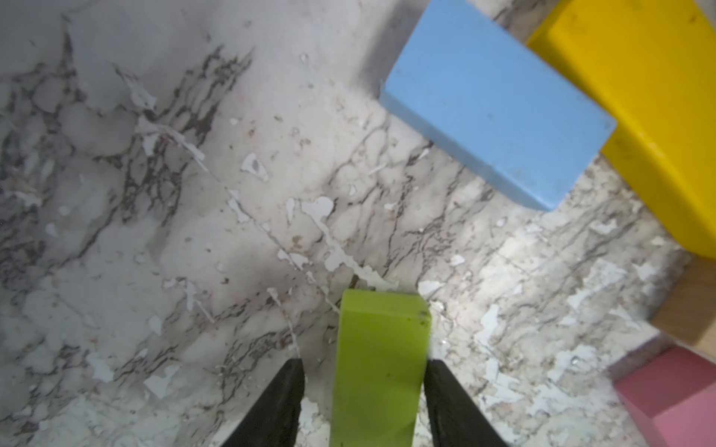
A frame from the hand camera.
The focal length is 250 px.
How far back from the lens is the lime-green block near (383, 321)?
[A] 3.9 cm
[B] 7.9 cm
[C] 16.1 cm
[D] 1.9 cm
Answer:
[B] 7.9 cm
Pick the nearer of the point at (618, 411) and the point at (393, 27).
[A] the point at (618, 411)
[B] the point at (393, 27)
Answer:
[B] the point at (393, 27)
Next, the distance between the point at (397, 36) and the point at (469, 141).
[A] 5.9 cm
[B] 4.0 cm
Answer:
[B] 4.0 cm
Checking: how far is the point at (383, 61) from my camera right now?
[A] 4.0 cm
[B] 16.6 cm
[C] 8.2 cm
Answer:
[C] 8.2 cm
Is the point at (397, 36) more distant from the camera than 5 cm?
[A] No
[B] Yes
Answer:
[B] Yes
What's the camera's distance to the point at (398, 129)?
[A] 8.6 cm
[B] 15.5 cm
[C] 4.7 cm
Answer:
[A] 8.6 cm
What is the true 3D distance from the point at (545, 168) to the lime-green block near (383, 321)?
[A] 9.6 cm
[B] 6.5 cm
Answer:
[B] 6.5 cm
